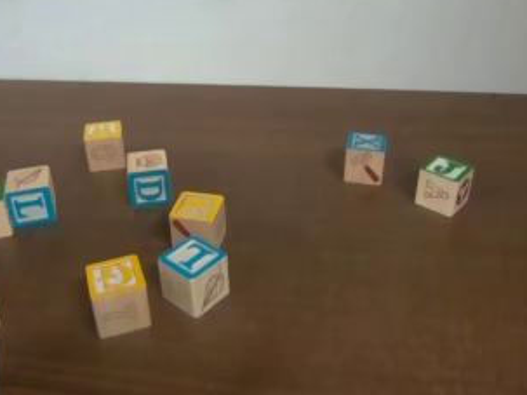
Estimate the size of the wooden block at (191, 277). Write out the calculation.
Physical size ≈ 4.6 cm
Edge pixels: (165, 298), (223, 253)
Size in pixels = √((223 - 165)² + (298 - 253)²) = 73 px
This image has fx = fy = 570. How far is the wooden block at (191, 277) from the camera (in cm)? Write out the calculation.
Distance from the camera = focal length · physical size / size in pixels = 570 · 4.6 / 73 = 35.9 cm
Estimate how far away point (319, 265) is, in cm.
37.7
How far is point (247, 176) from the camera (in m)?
0.474
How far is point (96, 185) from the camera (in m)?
0.465
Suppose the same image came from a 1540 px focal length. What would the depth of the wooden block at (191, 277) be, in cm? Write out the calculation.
Distance from the camera = focal length · physical size / size in pixels = 1540 · 4.6 / 73 = 97.0 cm
